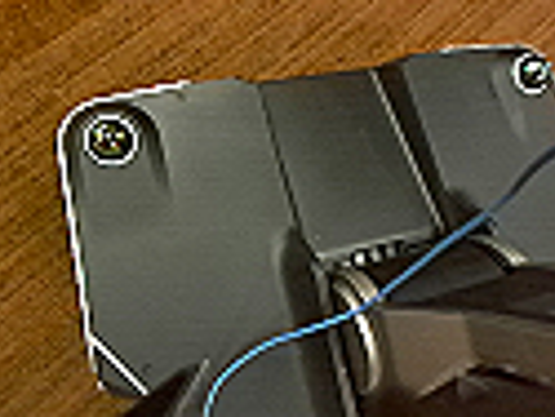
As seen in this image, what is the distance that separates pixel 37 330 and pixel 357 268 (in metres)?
0.530

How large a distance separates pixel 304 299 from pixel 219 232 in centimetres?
11.0

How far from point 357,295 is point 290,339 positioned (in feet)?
0.265

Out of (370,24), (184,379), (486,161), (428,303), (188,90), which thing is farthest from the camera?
(370,24)

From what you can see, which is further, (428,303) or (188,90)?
(188,90)

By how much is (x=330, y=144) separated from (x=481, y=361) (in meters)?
0.315

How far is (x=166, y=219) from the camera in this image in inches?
16.18

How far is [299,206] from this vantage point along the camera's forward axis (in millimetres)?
470

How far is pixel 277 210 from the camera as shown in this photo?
435mm

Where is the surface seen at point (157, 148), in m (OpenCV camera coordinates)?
(-0.129, -0.064, 0.425)

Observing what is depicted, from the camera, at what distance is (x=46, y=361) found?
24.44 inches

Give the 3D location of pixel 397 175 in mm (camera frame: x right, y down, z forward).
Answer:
(151, -42, 515)

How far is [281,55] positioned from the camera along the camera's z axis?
0.789 meters

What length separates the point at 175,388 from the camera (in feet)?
0.354

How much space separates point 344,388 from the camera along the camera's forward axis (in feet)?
1.203

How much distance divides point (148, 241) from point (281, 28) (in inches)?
22.41

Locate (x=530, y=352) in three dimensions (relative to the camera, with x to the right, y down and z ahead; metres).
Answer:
(0.136, 0.078, 0.223)

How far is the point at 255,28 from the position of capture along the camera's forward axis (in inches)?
30.71

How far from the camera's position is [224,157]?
0.439m

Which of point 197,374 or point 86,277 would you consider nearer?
point 197,374

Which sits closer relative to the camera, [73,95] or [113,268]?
[113,268]

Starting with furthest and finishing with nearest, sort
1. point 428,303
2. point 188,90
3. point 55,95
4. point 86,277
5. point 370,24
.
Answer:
point 370,24 > point 55,95 > point 188,90 > point 86,277 > point 428,303

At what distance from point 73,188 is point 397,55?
0.712 m
